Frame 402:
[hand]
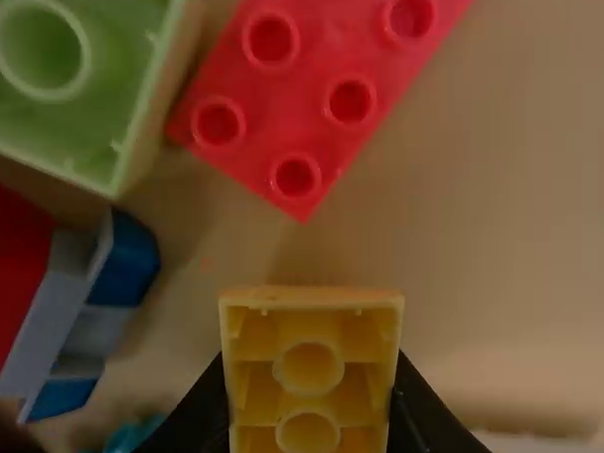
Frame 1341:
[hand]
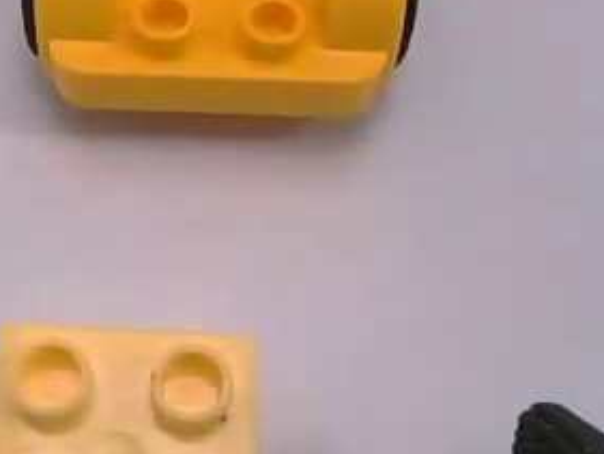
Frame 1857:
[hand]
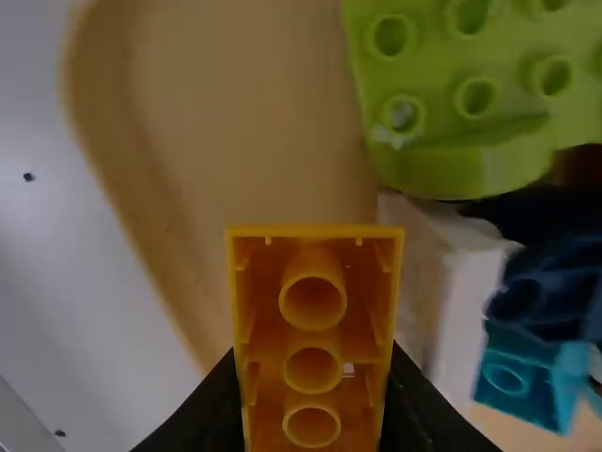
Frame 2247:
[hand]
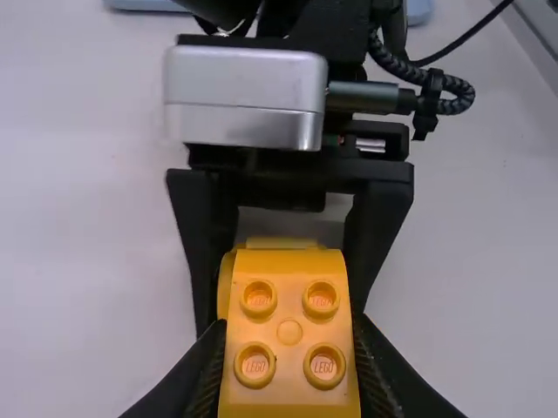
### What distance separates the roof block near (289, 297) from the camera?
~9.0 centimeters.

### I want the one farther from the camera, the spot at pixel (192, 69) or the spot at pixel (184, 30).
The spot at pixel (184, 30).

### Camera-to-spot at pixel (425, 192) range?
~22.7 centimeters.

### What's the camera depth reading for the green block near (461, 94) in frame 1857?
~7.8 centimeters.

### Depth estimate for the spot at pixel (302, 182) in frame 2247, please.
~14.3 centimeters.

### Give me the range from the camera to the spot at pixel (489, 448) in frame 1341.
~12.5 centimeters.

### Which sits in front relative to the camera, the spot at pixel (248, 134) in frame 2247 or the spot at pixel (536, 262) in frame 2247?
The spot at pixel (248, 134) in frame 2247.

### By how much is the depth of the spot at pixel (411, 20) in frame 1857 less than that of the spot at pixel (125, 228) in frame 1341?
5.7 centimeters.

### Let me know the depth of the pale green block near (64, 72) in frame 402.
~6.1 centimeters.

